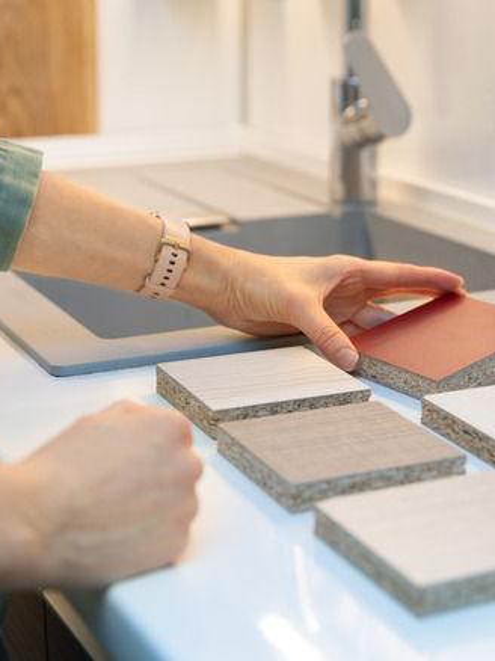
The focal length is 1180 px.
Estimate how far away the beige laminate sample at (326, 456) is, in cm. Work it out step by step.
Edges: (217, 434), (465, 465)
True span ≈ 16.4 cm
Span in pixels = √((465 − 217)² + (465 − 434)²) = 250 px
Distance = focal length × true span ÷ span in pixels = 1180 × 16.4 ÷ 250 = 77.4 cm
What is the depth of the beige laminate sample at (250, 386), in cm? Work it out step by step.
Edges: (168, 402), (357, 379)
True span ≈ 14.6 cm
Span in pixels = √((357 − 168)² + (402 − 379)²) = 190 px
Distance = focal length × true span ÷ span in pixels = 1180 × 14.6 ÷ 190 = 90.7 cm
